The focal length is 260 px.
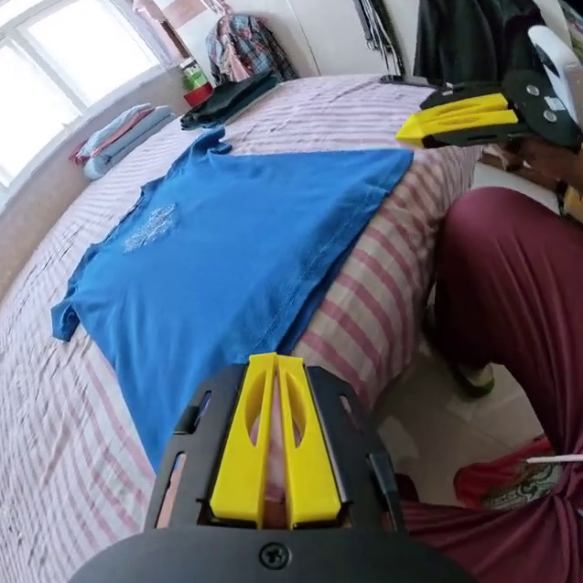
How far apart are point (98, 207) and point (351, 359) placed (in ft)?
4.98

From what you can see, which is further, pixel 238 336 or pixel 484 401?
pixel 484 401

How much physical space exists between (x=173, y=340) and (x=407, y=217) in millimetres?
447

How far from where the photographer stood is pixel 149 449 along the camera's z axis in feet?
0.92

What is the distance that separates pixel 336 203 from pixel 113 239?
0.75 metres

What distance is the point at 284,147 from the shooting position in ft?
2.28

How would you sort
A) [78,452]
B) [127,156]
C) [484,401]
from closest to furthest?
[78,452] → [484,401] → [127,156]

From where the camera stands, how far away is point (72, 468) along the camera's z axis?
301 millimetres

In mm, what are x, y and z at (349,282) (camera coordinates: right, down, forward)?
(81, -15, 363)

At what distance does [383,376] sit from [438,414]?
705 millimetres

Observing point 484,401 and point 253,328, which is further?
point 484,401

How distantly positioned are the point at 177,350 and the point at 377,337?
12.19 inches

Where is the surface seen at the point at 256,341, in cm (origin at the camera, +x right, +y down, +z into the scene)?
(-4.5, 6.4, 32.8)

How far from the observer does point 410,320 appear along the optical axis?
436 mm

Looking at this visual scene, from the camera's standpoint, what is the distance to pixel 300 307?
1.119ft

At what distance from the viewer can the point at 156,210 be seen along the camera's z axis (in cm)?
73.6

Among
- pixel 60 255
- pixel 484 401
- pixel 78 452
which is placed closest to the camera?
pixel 78 452

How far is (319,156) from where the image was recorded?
57.8 cm

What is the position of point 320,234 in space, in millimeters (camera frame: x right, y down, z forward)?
(45, -88, 401)

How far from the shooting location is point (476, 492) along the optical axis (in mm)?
544

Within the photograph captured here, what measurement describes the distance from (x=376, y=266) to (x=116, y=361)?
484 millimetres

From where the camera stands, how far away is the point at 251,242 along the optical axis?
45.8 centimetres

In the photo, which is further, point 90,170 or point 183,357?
point 90,170
